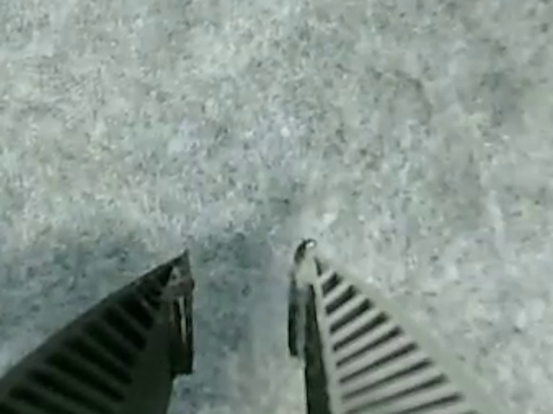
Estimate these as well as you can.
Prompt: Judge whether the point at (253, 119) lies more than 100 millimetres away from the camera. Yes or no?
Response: yes

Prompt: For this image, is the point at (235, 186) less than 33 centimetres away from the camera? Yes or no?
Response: yes

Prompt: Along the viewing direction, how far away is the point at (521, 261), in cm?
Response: 13 centimetres

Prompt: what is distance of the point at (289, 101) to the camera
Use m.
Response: 0.13 metres

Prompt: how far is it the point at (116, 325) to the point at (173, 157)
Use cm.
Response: 4 centimetres

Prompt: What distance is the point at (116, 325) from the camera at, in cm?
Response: 11 centimetres

